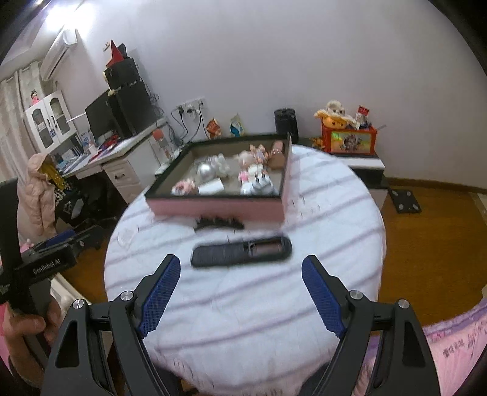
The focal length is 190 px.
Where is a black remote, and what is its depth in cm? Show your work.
Pixel: (276, 248)
Endpoints: (239, 241), (242, 264)
Size in pixels = sqrt((242 - 239)**2 + (264 - 241)**2) = 23 px
Real size ~ 3.4 cm
Distance = focal length * real size / size in pixels = 190 * 3.4 / 23 = 28.1 cm
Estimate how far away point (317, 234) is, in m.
0.26
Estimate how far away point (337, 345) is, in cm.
15.3
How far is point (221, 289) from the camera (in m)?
0.24
